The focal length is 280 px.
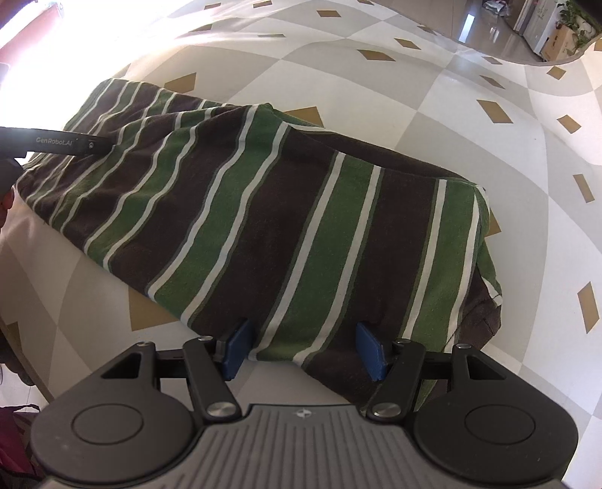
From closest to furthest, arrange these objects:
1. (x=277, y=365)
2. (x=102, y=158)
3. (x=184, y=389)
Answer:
(x=184, y=389) → (x=277, y=365) → (x=102, y=158)

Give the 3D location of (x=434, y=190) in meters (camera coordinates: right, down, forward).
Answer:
(0.094, -0.051, 0.179)

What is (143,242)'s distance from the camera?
181mm

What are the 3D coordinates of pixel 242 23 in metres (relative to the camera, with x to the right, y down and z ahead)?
(-0.114, -0.447, 0.377)

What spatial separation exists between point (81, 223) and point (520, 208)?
1.306 feet

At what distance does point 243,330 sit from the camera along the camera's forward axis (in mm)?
122

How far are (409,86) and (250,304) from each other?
292mm

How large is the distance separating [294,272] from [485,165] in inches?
8.58

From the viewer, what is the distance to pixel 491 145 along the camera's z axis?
0.765 feet

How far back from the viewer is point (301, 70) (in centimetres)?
26.8

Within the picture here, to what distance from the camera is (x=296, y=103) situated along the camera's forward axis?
0.246m

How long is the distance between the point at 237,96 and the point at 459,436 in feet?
1.026

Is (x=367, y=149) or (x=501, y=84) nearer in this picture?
(x=367, y=149)

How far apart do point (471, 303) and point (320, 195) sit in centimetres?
12.1

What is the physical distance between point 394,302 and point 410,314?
0.012 meters

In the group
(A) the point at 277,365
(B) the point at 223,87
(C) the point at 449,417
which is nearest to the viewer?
(C) the point at 449,417

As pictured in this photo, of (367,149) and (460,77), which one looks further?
(460,77)

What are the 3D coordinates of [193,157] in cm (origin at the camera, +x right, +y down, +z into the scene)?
(-8.8, -8.4, 20.4)

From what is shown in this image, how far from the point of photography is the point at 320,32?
361 millimetres

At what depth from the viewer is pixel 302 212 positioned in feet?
0.596

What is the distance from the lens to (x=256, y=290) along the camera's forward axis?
16.9 centimetres

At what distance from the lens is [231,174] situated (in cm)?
19.4

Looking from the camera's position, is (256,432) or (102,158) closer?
(256,432)
